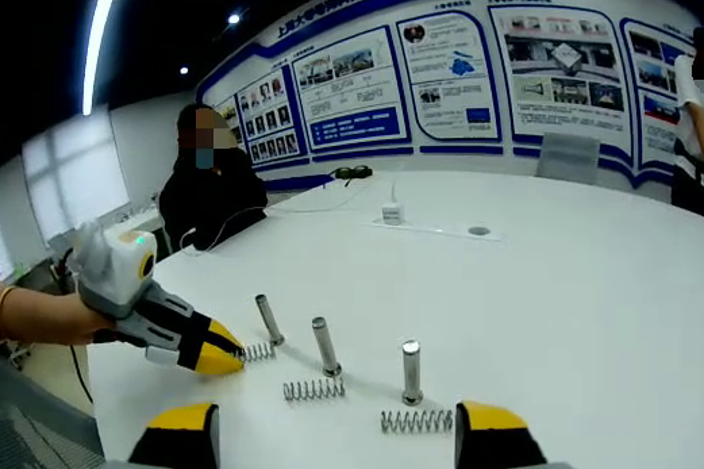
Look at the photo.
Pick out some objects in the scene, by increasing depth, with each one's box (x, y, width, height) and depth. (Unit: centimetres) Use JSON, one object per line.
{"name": "silver metal pin", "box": [401, 339, 22, 68], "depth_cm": 19.6}
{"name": "silver metal pin", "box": [312, 316, 30, 61], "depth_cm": 24.1}
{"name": "silver metal pin", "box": [255, 295, 30, 51], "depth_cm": 29.3}
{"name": "white power adapter", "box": [382, 201, 22, 25], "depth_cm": 53.1}
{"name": "wall poster", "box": [397, 11, 104, 130], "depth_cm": 158.6}
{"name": "wall poster", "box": [292, 27, 117, 124], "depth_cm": 220.1}
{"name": "wall poster", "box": [234, 68, 70, 97], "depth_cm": 288.1}
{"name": "wall poster", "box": [213, 96, 30, 53], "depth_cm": 335.7}

